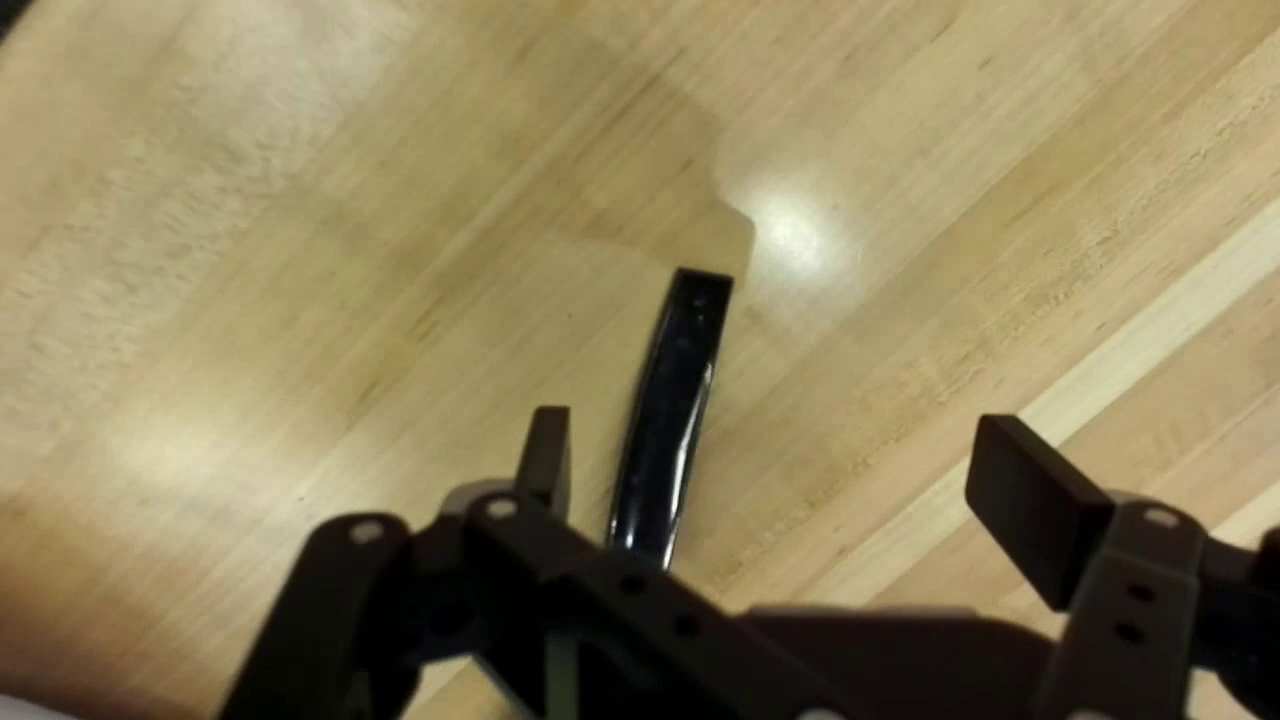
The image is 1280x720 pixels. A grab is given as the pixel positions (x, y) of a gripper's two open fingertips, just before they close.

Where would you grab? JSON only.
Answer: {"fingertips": [[552, 478], [740, 471]]}

